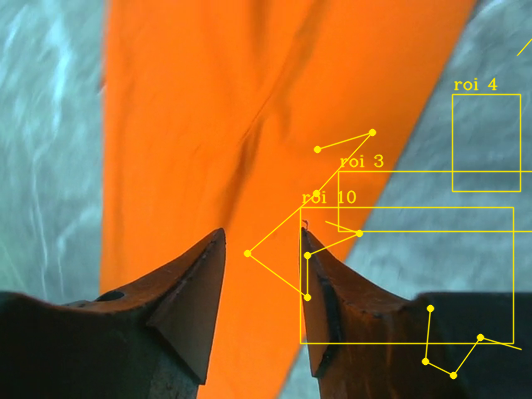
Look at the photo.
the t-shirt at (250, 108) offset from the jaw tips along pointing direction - 4 inches
